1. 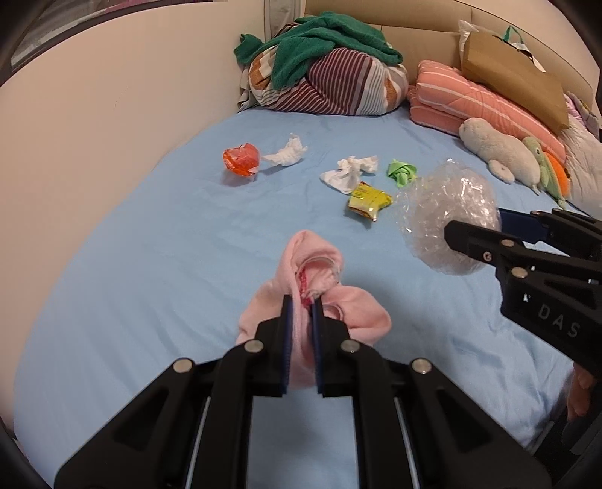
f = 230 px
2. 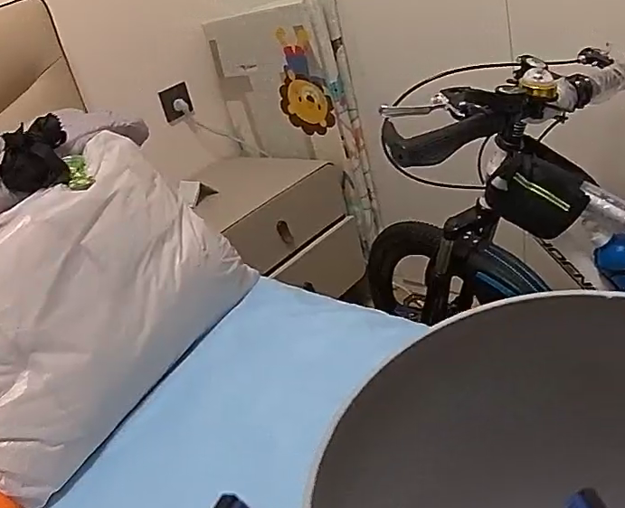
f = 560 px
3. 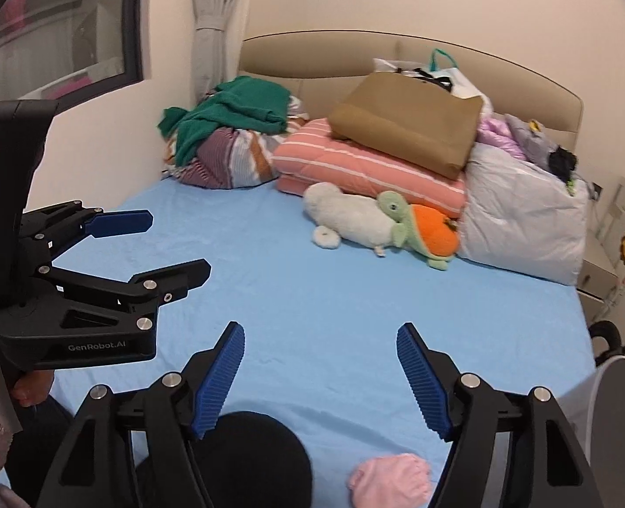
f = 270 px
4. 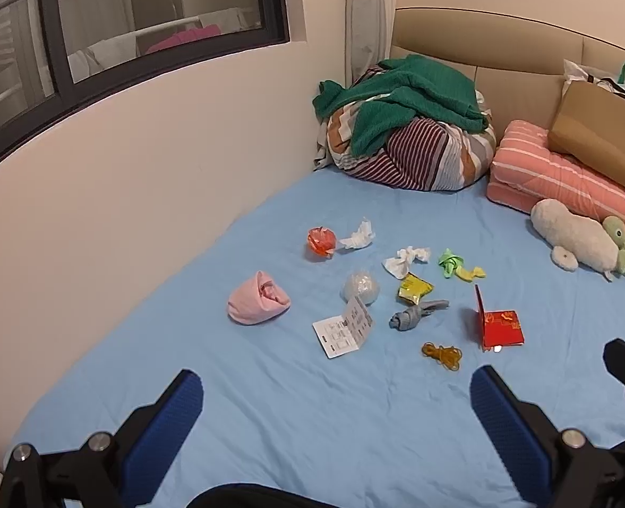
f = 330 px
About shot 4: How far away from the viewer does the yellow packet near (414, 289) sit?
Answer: about 631 mm
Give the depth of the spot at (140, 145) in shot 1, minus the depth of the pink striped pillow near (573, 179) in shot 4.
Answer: -211 mm
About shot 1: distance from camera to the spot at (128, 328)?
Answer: about 237 mm
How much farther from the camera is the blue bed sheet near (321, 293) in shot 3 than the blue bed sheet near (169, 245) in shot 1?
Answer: 254 mm
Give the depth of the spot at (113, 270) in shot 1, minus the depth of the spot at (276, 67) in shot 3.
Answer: -825 mm
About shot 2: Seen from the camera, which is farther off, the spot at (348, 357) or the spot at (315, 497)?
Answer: the spot at (348, 357)
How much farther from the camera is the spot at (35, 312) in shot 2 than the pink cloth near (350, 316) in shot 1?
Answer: 485 mm
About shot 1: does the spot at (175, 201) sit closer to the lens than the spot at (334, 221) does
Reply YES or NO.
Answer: NO
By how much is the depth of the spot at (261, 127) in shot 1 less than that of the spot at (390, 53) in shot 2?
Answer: 629 mm
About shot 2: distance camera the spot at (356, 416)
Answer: about 228 mm
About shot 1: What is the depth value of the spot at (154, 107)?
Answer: about 453 mm
